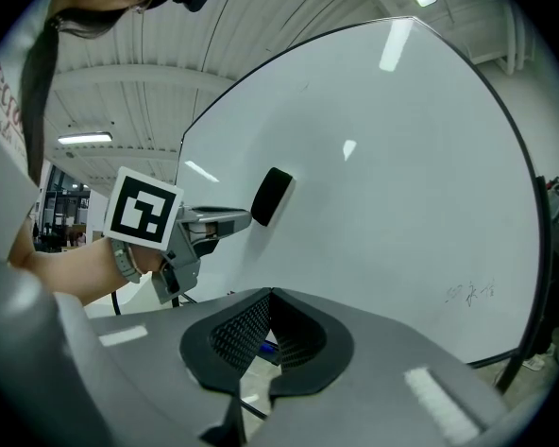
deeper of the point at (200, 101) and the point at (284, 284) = point at (200, 101)
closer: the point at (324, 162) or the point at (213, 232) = point at (213, 232)
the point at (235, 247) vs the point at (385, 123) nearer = point at (385, 123)
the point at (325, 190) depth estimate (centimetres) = 23
